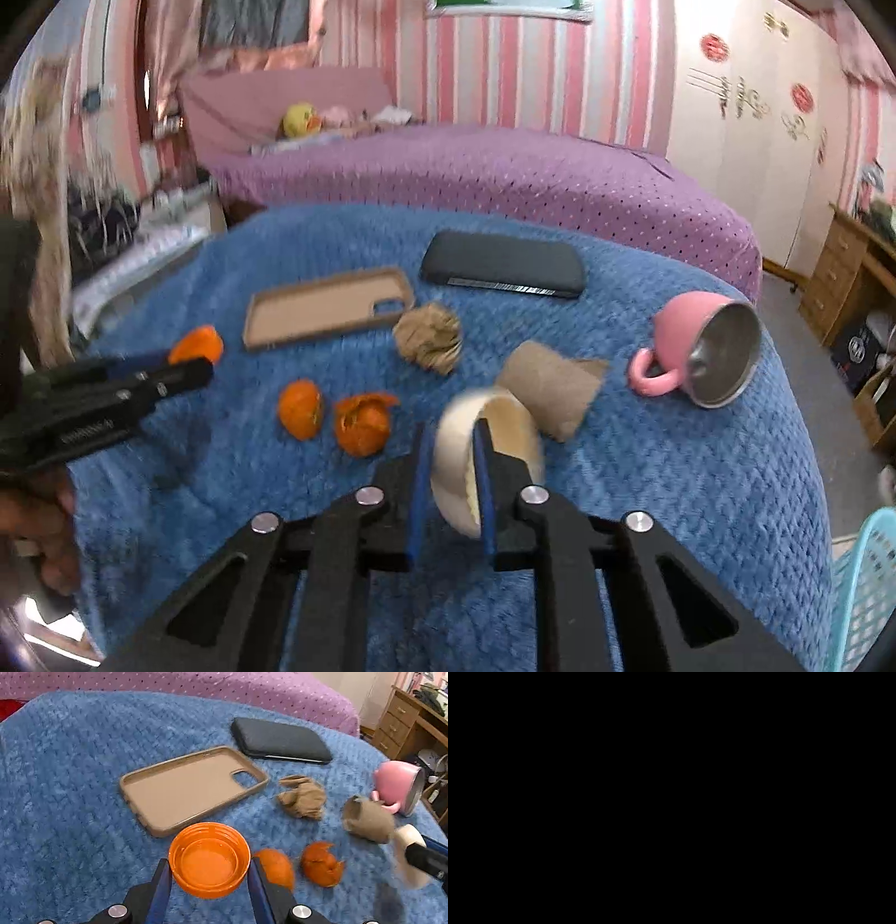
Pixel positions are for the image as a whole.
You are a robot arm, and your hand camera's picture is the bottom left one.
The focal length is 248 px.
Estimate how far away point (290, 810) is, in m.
0.234
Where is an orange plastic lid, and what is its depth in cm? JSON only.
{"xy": [209, 859], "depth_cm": 11.9}
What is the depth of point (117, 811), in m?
0.193
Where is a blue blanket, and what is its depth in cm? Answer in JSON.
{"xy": [29, 831], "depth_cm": 15.6}
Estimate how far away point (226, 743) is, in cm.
31.3
